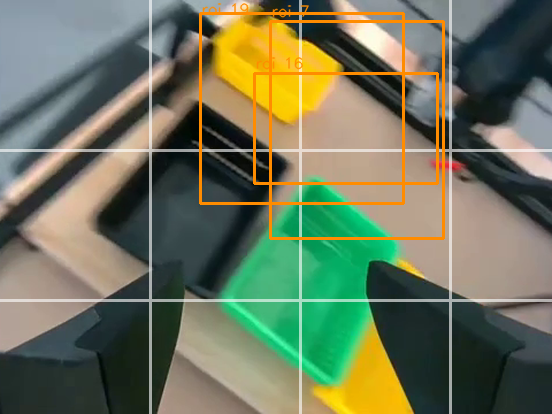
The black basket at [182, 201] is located 28.2 cm from the end effector's fingertips.
